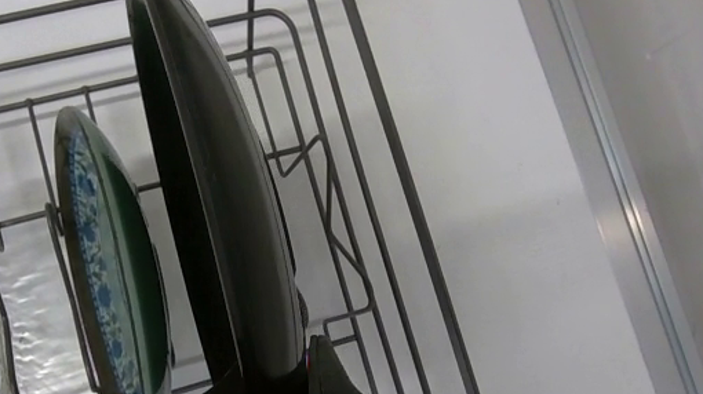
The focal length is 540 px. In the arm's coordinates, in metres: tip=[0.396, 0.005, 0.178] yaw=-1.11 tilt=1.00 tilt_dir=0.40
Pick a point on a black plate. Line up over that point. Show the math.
Black plate: at (233, 247)
Spot straight below the gripper: (292, 347)
Offset right in the image: about -0.013 m
Offset up in the image: about 0.017 m
Image right, in the arm's axes = (cos(yaw), sin(yaw)) = (cos(-1.11), sin(-1.11)) = (0.445, -0.896)
Image up, in the arm's axes = (-sin(yaw), cos(yaw)) = (0.896, 0.445)
Move = offset right * image right + offset up * image up = -0.013 * (0.445, -0.896) + 0.017 * (0.896, 0.445) = (0.009, 0.019) m
New position = tip + move = (0.396, 0.005) + (0.009, 0.019) = (0.405, 0.024) m
Distance to move = sqrt(0.009^2 + 0.019^2) = 0.021 m
Lined up before the move (within 0.02 m)? 0.021 >= 0.02, so no
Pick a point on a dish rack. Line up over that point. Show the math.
Dish rack: at (284, 62)
Spot straight below the gripper: (292, 347)
Offset right in the image: about 0.000 m
Offset up in the image: about 0.170 m
Image right, in the arm's axes = (cos(yaw), sin(yaw)) = (cos(-1.11), sin(-1.11)) = (0.445, -0.896)
Image up, in the arm's axes = (-sin(yaw), cos(yaw)) = (0.896, 0.445)
Move = offset right * image right + offset up * image up = 0.000 * (0.445, -0.896) + 0.170 * (0.896, 0.445) = (0.152, 0.076) m
New position = tip + move = (0.396, 0.005) + (0.152, 0.076) = (0.548, 0.081) m
Distance to move = sqrt(0.152^2 + 0.076^2) = 0.170 m
Lined up before the move (within 0.02 m)? 0.170 >= 0.02, so no
